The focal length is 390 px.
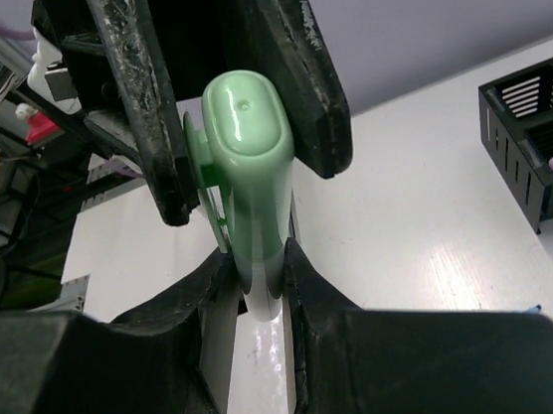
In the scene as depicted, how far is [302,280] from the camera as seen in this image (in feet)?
0.327

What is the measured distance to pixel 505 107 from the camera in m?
0.519

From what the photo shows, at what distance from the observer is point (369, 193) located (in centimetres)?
69.9

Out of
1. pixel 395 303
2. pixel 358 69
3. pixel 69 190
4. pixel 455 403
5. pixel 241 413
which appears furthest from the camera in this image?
pixel 69 190

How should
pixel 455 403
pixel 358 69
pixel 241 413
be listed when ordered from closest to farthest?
pixel 455 403
pixel 241 413
pixel 358 69

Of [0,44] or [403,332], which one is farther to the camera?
[0,44]

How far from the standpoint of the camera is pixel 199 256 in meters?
0.788

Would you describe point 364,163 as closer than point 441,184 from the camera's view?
No

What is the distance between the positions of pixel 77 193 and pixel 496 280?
2.592 meters

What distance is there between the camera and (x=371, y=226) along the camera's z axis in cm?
66.3

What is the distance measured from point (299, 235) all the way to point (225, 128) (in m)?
0.661

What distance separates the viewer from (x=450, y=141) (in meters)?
0.681

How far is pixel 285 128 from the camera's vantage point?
6.7cm

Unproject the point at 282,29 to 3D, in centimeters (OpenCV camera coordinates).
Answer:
(0.1, -3.1, 6.7)

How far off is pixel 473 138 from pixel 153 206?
695mm

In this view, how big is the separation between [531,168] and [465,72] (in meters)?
0.356

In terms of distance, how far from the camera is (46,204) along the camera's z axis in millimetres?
2661

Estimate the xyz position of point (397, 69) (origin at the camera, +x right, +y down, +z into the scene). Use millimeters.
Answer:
(244, -277, 775)

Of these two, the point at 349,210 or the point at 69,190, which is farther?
the point at 69,190

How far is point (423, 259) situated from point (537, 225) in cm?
15.8

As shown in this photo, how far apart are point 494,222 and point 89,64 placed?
0.602 metres

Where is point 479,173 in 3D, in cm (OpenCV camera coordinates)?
(32.9, -5.5, 62.7)

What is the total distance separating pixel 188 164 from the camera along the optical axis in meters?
0.065
